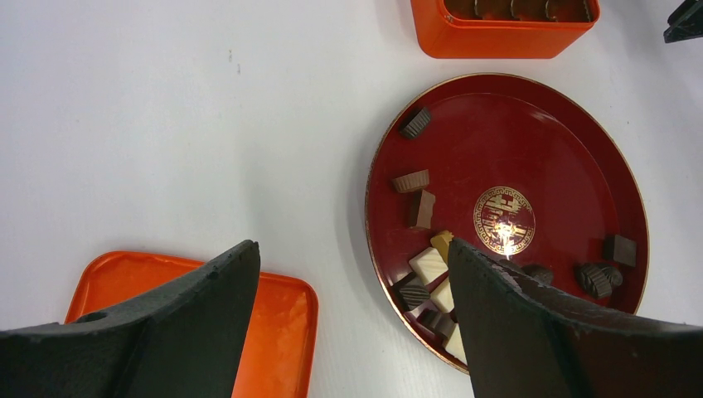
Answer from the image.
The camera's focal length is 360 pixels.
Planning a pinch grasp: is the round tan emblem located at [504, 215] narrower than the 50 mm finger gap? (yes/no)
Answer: No.
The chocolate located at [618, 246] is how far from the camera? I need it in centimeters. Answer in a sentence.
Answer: Measured from the camera, the chocolate located at [618, 246] is 36.3 cm away.
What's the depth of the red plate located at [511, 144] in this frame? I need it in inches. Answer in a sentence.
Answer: Relative to the camera, the red plate located at [511, 144] sits at a depth of 15.1 in.
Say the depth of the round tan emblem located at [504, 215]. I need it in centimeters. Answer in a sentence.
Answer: The round tan emblem located at [504, 215] has a depth from the camera of 36.2 cm.
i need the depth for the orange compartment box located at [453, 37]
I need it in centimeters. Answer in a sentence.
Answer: The distance from the camera to the orange compartment box located at [453, 37] is 35.7 cm.
